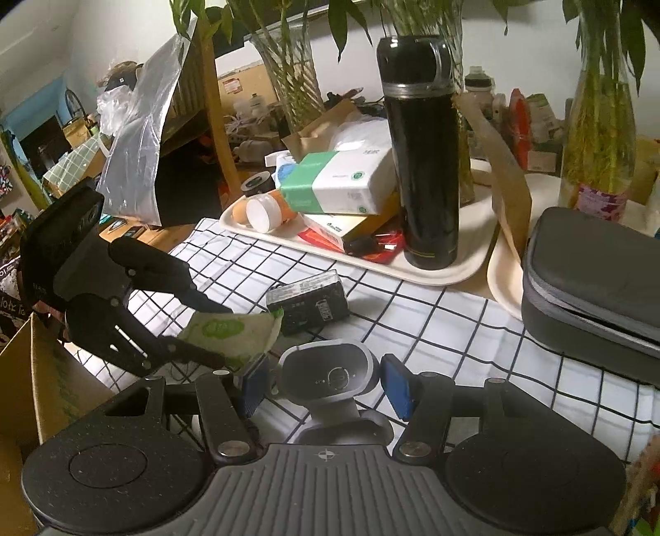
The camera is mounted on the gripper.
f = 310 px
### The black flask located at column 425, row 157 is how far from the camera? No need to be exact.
24 cm.

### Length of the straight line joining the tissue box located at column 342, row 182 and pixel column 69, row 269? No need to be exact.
I get 29 cm.

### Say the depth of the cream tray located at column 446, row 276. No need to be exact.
Roughly 30 cm.

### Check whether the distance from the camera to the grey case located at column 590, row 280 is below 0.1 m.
no

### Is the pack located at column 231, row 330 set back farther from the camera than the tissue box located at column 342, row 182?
no

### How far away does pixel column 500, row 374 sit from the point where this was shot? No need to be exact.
About 22 cm from the camera.

